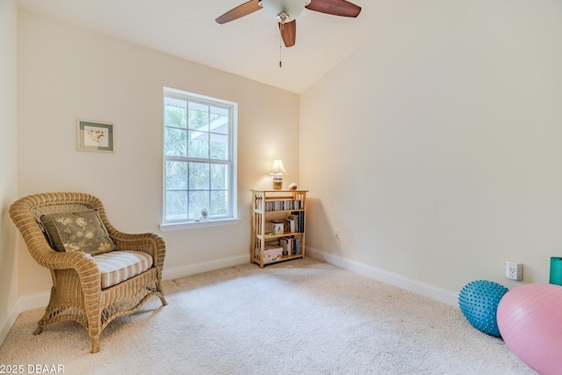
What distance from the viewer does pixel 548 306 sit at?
1.38 meters

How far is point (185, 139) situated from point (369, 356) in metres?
2.73

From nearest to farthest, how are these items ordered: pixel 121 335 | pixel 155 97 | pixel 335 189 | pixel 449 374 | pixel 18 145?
1. pixel 449 374
2. pixel 121 335
3. pixel 18 145
4. pixel 155 97
5. pixel 335 189

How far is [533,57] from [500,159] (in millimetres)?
746

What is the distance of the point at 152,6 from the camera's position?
7.27ft

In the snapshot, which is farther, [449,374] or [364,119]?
[364,119]

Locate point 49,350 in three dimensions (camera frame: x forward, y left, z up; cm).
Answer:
(160, 143, -101)

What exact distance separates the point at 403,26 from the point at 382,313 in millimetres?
2763

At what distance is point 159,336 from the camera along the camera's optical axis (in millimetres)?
1761

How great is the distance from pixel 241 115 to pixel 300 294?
2265 mm

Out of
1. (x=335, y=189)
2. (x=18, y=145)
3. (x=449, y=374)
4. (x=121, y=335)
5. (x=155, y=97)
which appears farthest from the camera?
(x=335, y=189)

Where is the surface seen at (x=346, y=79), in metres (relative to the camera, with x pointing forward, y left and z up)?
(3.23, -0.82, 1.34)

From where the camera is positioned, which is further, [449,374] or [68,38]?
[68,38]

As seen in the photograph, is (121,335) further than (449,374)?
Yes

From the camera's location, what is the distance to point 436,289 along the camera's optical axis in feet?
7.79

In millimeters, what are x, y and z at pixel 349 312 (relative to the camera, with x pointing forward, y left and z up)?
(2113, -565, -1034)

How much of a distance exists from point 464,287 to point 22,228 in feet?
10.7

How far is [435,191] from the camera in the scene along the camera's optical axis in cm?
242

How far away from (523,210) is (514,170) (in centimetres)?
31

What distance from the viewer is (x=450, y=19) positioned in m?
2.30

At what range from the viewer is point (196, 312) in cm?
210

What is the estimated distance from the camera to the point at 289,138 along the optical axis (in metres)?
3.84

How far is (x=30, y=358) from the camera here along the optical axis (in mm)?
1523
